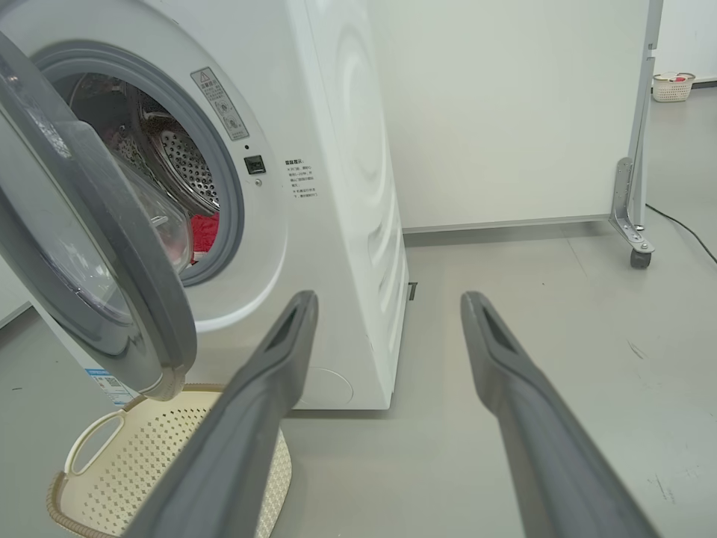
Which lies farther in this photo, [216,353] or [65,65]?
[216,353]

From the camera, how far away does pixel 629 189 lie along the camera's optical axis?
34.92 inches

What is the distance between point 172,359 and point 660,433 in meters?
0.654

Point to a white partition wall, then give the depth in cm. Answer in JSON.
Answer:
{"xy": [508, 113], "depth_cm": 88.4}

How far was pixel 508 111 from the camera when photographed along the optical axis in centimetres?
88.2

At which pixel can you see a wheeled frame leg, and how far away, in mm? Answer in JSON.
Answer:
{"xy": [633, 217], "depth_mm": 900}

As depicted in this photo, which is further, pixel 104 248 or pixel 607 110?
pixel 607 110

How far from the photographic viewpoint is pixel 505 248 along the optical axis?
41.70 inches

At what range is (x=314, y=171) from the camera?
1.385ft

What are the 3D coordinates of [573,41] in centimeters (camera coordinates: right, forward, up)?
(46.1, 78.6, 49.0)

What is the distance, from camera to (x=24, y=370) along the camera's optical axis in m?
0.990

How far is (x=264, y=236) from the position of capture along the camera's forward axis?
494 millimetres

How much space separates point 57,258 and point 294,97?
46.6 centimetres

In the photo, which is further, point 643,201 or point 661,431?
point 643,201

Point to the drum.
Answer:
(186, 164)

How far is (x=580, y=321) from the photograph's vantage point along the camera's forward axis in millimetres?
729

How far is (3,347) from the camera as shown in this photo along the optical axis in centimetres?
113.6

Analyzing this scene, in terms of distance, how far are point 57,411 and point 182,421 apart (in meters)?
0.433

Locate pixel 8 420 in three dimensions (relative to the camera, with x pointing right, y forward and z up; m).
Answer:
(-0.812, 0.819, -0.349)

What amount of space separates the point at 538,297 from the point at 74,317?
2.901ft
